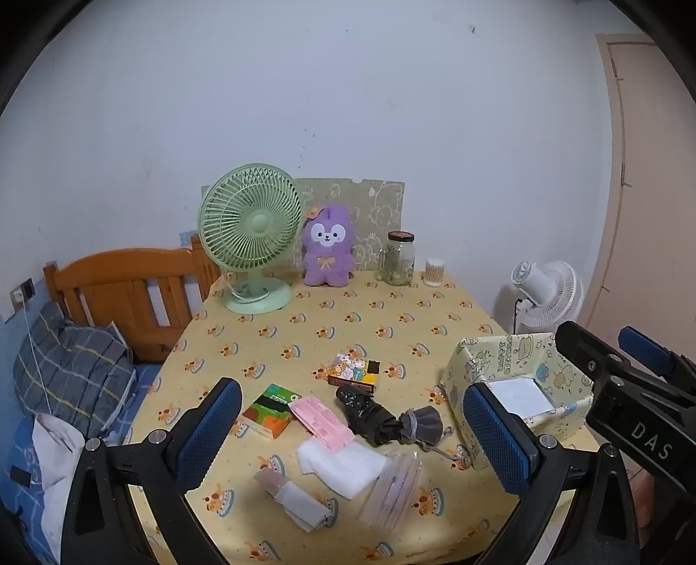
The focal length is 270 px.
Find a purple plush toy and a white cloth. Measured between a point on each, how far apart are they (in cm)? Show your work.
Purple plush toy: at (327, 236), depth ≈ 68.3 cm
White cloth: at (346, 470), depth ≈ 25.1 cm
Gap in the image plane ≈ 36.1 cm
Depth gap = 68.3 - 25.1 = 43.2 cm
Distance = √(gap in the image plane² + depth gap²) = √(36.1² + 43.2²) = 56.3 cm
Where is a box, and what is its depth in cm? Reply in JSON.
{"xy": [269, 414], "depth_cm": 31.1}
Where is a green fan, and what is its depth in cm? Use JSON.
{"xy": [250, 214], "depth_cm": 44.2}
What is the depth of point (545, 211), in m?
0.79
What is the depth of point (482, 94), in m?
0.58
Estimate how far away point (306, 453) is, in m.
0.27
